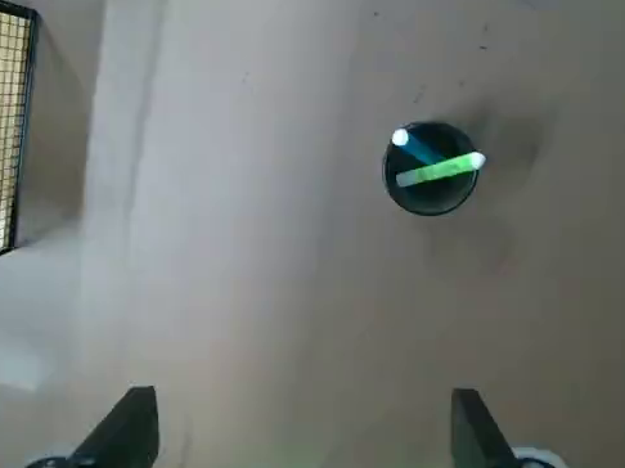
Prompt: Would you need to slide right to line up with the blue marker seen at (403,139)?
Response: Yes.

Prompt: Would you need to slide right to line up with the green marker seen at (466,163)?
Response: Yes.

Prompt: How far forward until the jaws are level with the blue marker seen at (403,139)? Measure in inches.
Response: 12.0 inches.

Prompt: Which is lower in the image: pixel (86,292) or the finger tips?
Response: The finger tips.

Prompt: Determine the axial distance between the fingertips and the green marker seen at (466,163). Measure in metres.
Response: 0.309 metres.

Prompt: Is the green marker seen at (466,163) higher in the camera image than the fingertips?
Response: Yes.

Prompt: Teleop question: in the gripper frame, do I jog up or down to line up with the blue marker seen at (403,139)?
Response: Up.

